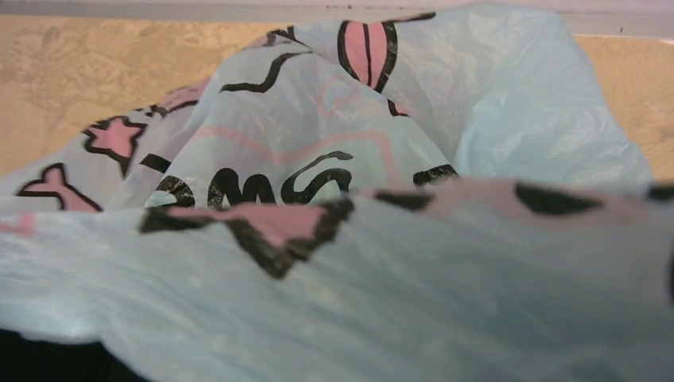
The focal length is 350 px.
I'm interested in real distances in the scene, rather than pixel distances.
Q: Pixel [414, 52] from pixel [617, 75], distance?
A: 166 mm
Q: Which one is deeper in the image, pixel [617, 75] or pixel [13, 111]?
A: pixel [13, 111]
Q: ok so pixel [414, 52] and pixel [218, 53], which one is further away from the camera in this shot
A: pixel [218, 53]
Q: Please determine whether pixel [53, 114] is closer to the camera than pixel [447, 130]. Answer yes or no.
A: no
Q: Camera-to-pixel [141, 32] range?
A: 330 mm
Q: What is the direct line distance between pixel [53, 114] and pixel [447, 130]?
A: 367 mm
